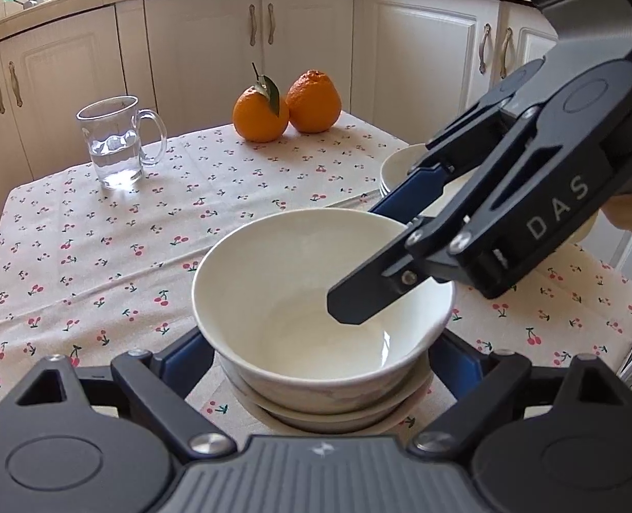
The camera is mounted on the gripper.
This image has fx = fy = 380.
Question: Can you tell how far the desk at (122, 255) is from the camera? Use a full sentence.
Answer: In camera coordinates, the desk at (122, 255) has a depth of 0.323 meters.

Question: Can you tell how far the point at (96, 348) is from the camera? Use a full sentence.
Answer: In camera coordinates, the point at (96, 348) has a depth of 0.242 meters.

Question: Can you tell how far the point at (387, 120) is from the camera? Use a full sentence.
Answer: In camera coordinates, the point at (387, 120) has a depth of 1.313 meters.

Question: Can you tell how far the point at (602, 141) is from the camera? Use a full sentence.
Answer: In camera coordinates, the point at (602, 141) has a depth of 0.075 meters.

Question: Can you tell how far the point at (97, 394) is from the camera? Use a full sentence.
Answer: In camera coordinates, the point at (97, 394) has a depth of 0.084 meters.

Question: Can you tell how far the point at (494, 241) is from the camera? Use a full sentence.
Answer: In camera coordinates, the point at (494, 241) has a depth of 0.087 meters.

